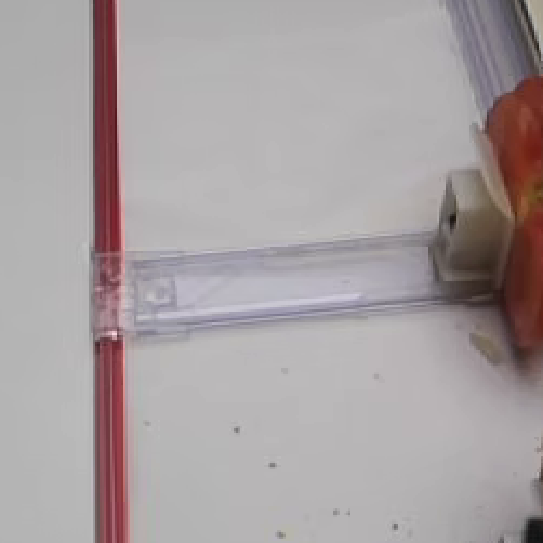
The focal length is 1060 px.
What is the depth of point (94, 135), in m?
0.456
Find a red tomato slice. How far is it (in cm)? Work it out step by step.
Location: (535, 282)
Edges: (534, 213), (534, 347)
Size in the image = 347 - 213 = 134 px
Real size ≈ 4.4 cm
Depth = focal length × real size / size in the image = 1060 × 4.4 / 134 = 34.8 cm
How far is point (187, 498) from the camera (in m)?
0.360
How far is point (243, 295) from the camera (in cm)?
40.5
